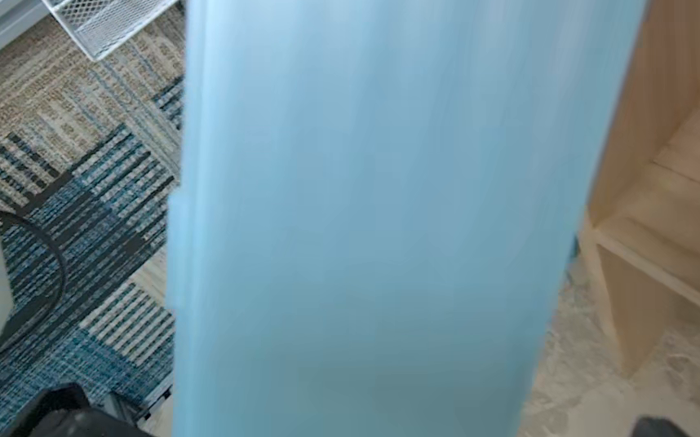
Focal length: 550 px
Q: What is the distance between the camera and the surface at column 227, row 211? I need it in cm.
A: Its depth is about 9.9 centimetres.
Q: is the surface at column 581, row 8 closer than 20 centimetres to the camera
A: Yes.
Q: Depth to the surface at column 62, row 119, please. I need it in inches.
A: The depth is 20.9 inches.
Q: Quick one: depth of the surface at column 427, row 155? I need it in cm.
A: I'd estimate 9.3 centimetres.
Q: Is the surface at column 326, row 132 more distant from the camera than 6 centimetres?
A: Yes.
